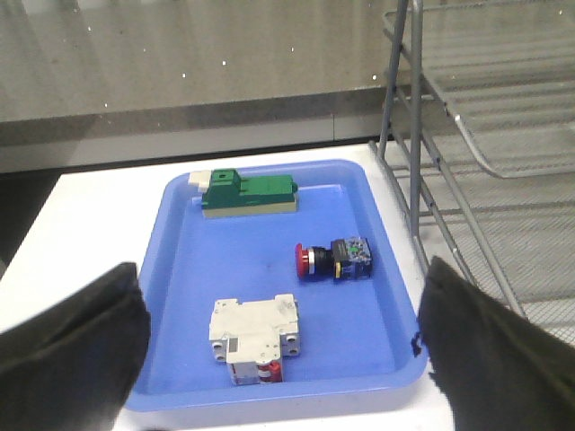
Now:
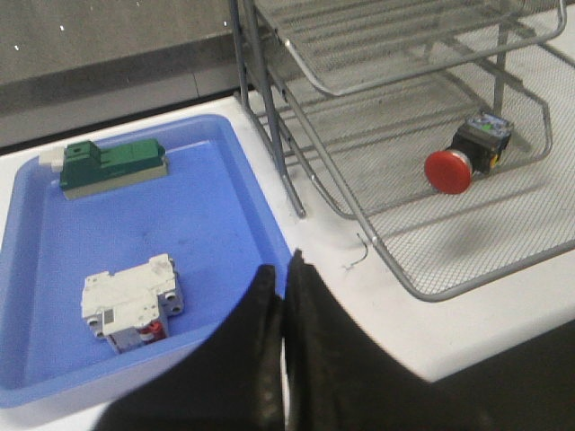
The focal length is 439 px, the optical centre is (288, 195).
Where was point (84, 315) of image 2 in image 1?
[210, 338]
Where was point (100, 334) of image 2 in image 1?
[220, 358]
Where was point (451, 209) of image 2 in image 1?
out of view
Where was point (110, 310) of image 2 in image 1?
[235, 338]
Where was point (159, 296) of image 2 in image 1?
[281, 336]
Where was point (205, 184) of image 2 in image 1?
[331, 228]
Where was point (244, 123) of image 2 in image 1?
[376, 173]
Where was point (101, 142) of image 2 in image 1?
[241, 170]
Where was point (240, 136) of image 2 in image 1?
[370, 185]
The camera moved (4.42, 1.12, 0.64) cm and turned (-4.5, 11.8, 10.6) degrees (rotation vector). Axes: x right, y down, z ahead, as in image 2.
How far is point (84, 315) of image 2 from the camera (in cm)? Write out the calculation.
Same point in image 1: (210, 338)
Lens distortion: small
Corrected for the turn = (210, 338) rotated by (4.5, -11.8, -10.6) degrees = (142, 328)
Parallax in x = 142 - 84 = 58 px
Pixels from centre = 142 - 288 = -146 px
Depth = (focal length × move right - pixels from centre × move ahead) / parallax = (439 × 4.42 - (-146) × 0.64) / 58 = (1940.38 - (-93.44)) / 58 = 2033.82 / 58 = 35.1 cm
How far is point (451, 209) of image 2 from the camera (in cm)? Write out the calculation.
Same point in image 1: out of view, so can't triangulate
Depth by eye ≈ 46.3 cm
